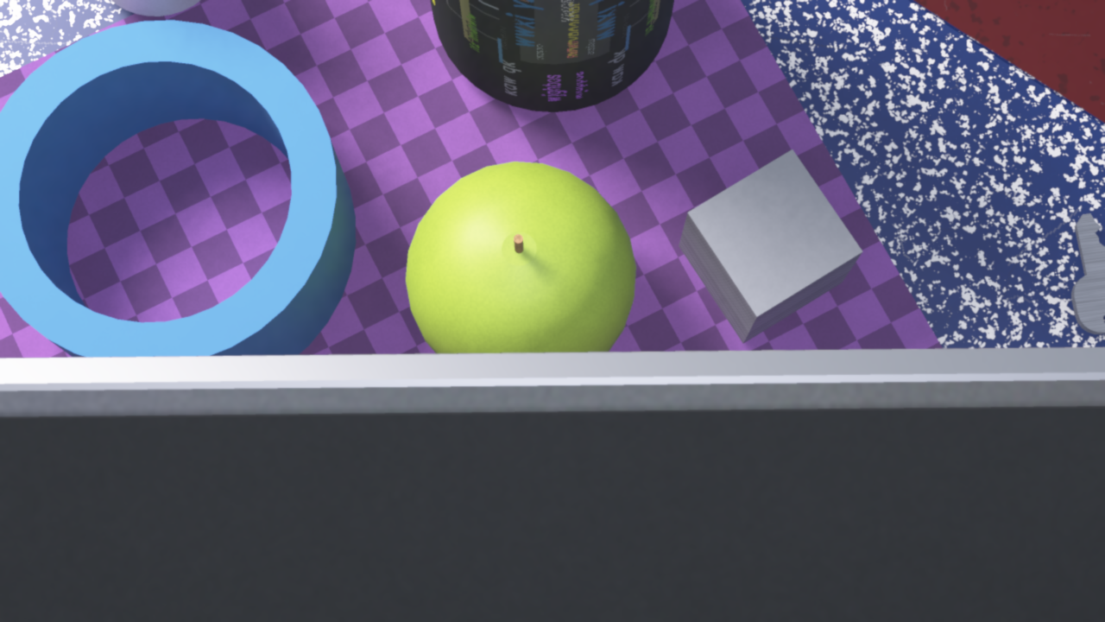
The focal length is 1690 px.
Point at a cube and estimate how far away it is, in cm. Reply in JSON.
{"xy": [768, 245], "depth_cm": 48.0}
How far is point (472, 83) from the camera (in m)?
0.52
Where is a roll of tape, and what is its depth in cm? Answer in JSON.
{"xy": [132, 100], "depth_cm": 50.3}
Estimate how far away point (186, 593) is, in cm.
37.2
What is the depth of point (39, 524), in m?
0.35
